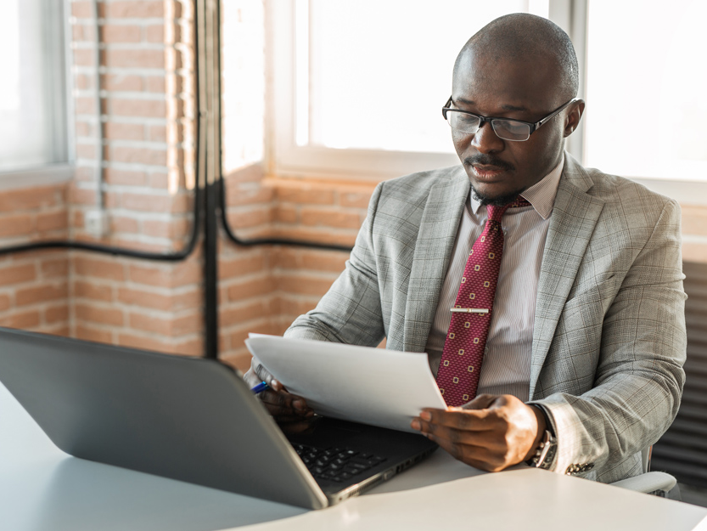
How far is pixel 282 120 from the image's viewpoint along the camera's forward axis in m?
3.35

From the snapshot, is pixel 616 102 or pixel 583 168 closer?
pixel 583 168

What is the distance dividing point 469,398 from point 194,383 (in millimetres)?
782

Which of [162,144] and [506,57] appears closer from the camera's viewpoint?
[506,57]

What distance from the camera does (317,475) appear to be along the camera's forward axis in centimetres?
119

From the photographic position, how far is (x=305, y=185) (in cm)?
327

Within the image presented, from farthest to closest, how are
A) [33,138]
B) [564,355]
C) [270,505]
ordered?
[33,138] > [564,355] > [270,505]

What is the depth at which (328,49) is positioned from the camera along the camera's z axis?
3.27m

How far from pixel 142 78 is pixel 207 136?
282 millimetres

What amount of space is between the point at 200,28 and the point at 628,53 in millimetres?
1362

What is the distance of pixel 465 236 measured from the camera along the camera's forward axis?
71.6 inches

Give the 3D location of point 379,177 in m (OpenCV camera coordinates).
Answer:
(0.09, -0.30, 3.15)

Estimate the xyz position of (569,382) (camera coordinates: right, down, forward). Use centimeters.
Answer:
(37, 20, 160)

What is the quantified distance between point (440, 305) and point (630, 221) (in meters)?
0.38

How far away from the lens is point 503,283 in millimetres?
1741

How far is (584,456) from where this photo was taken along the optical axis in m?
1.35

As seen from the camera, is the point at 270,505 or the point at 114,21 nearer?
the point at 270,505

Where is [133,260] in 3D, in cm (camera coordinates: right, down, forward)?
(-75, -2, 318)

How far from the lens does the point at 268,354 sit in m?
1.24

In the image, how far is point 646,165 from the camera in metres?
2.74

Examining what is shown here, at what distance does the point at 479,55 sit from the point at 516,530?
922 millimetres

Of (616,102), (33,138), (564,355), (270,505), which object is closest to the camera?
(270,505)

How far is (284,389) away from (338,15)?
2.12m
